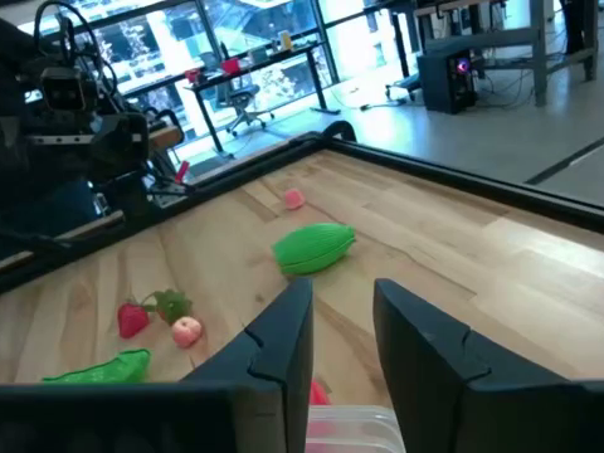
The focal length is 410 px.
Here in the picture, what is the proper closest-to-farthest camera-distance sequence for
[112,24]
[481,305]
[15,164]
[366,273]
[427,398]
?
[427,398], [481,305], [366,273], [15,164], [112,24]

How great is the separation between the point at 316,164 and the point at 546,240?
0.458 metres

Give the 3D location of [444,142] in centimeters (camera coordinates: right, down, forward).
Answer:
(100.1, -58.5, 283.1)

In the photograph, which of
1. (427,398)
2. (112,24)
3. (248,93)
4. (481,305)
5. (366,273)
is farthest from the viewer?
(248,93)

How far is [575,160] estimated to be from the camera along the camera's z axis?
6.936 ft

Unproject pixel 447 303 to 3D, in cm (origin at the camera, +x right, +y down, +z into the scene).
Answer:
(12.3, 6.5, 34.0)

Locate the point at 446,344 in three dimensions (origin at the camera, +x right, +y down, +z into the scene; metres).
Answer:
(0.025, 0.020, 0.069)

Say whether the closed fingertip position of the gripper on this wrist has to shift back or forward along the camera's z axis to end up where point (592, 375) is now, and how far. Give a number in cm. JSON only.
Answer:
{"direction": "forward", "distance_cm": 13.8}

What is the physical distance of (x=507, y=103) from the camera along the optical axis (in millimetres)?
3155

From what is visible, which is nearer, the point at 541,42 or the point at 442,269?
the point at 442,269

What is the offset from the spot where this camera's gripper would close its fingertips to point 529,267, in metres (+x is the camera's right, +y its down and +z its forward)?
(0.183, 0.017, 0.239)

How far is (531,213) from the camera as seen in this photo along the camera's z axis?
415 mm

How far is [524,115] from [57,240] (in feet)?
9.953

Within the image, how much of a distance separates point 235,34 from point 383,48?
1.509 meters

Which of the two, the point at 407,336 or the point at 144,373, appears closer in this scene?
the point at 407,336

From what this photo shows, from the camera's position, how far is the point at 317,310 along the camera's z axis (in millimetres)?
386

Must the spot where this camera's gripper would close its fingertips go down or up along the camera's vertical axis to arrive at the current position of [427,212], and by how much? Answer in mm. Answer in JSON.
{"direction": "up", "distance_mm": 36}

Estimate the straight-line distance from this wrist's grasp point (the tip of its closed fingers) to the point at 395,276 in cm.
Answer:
29.7

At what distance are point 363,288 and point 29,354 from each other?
1.268 ft

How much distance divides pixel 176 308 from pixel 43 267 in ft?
1.243

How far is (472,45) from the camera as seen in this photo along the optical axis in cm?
307.6

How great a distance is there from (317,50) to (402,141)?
4.936ft

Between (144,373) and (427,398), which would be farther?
(144,373)

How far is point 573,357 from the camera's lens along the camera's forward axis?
26.1 cm

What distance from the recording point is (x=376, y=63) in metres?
4.210

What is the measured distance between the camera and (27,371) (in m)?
0.439

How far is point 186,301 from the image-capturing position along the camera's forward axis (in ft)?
1.450
